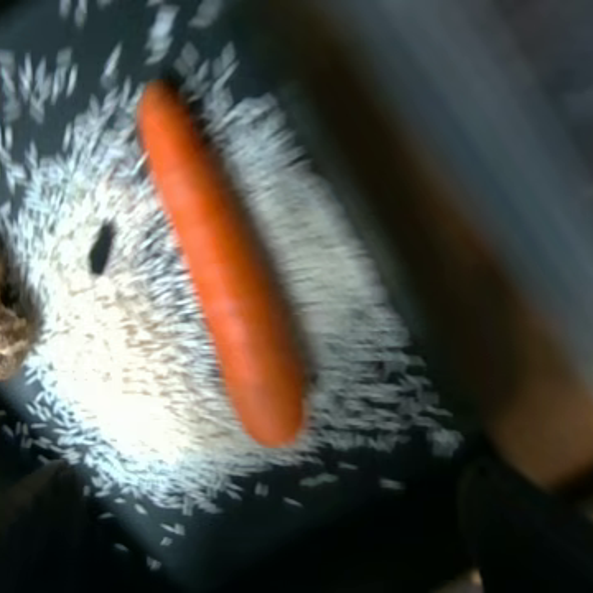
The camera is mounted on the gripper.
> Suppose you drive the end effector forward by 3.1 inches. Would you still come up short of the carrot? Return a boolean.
true
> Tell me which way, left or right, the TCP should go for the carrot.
left
